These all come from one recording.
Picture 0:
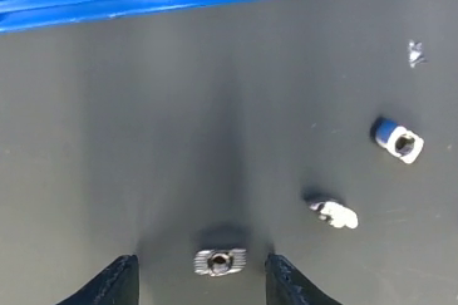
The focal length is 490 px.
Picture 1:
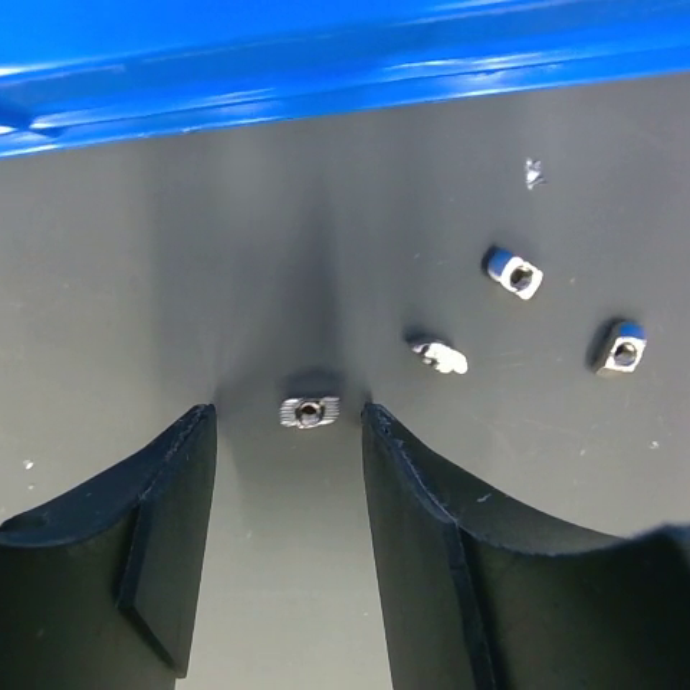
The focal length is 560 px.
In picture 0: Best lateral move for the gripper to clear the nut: left.
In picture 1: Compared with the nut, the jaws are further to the left in the image.
